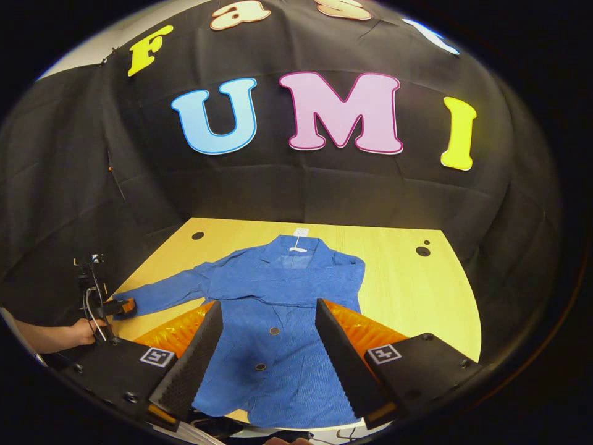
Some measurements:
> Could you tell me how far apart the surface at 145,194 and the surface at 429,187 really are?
120.6 cm
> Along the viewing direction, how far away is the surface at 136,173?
67.2 cm
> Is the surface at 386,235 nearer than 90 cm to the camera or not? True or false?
True
